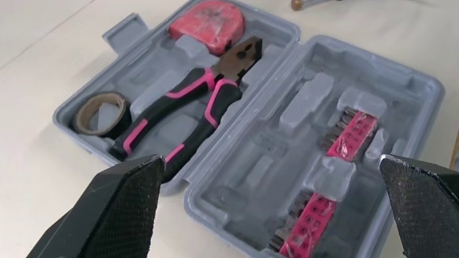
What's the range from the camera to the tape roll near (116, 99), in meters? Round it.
I'd estimate 0.25 m.
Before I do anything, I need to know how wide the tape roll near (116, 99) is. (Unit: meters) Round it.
Around 0.04 m, I'd say.
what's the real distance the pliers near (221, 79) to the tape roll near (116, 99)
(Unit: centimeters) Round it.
About 8 cm apart.
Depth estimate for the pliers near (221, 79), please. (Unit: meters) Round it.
Looks like 0.25 m.
